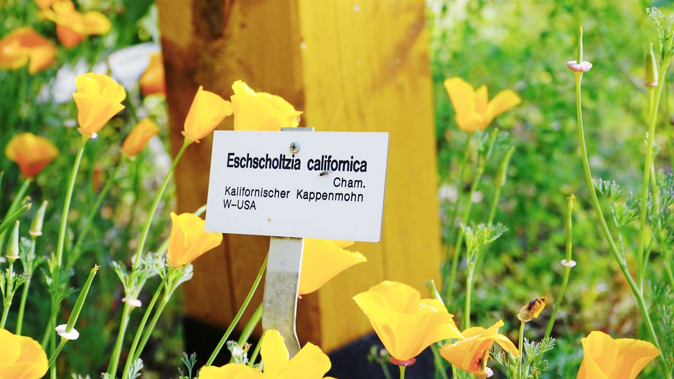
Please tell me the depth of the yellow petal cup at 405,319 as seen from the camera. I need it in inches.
19.9 in.

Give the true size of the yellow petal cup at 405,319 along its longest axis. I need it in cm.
5.9 cm.

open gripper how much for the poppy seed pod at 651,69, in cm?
0.6 cm.

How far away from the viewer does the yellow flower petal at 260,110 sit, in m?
0.568 m.

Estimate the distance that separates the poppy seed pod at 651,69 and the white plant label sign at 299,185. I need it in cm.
21.0 cm.

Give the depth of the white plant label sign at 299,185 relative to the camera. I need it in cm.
55.4 cm.

